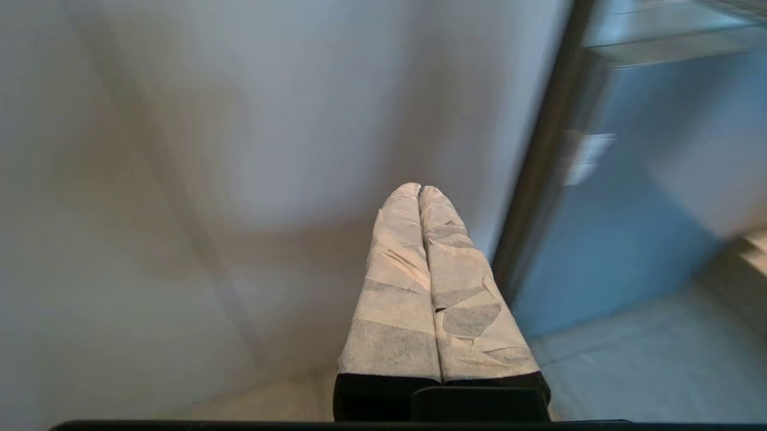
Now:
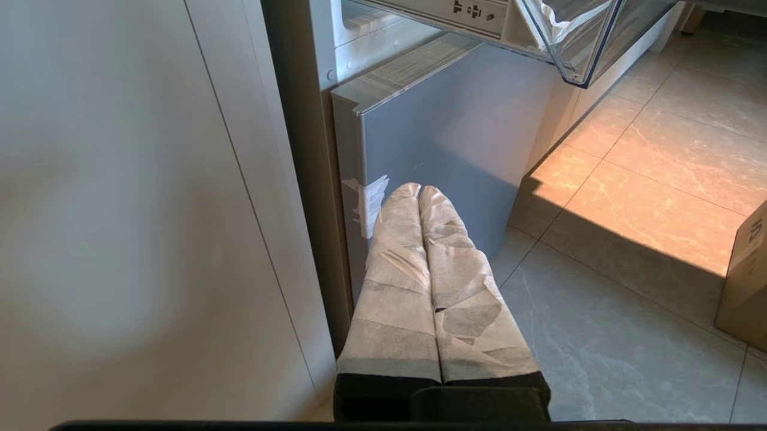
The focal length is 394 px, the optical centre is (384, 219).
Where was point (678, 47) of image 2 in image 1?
out of view
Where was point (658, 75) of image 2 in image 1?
out of view
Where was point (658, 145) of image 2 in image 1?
out of view
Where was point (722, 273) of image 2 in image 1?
out of view
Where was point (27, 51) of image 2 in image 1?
out of view
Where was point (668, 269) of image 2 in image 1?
out of view
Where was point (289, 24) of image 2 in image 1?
out of view
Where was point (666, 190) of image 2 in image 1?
out of view
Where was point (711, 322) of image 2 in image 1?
out of view
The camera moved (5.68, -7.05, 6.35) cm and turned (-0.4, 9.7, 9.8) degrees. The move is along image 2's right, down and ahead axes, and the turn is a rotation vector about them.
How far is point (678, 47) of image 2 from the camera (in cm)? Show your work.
Match in image 1: out of view, so can't triangulate
Depth by eye ≈ 232.4 cm
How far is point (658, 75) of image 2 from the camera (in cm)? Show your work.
Match in image 1: out of view, so can't triangulate
Depth by eye ≈ 209.3 cm
